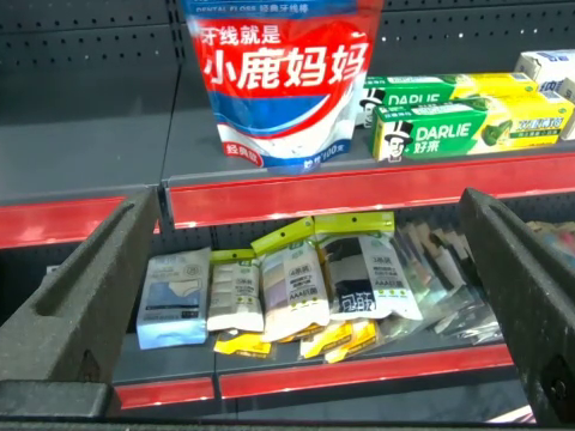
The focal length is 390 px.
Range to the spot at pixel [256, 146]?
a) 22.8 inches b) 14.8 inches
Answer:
b
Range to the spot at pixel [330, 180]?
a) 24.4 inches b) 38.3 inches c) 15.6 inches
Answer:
c
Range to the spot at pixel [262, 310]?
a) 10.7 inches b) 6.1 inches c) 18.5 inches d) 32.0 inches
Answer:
d
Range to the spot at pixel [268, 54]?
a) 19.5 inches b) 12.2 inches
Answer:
b
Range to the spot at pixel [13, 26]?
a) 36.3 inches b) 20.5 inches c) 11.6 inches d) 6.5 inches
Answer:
b
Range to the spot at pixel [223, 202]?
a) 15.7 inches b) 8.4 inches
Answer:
a
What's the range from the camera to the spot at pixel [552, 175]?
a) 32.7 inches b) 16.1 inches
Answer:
b
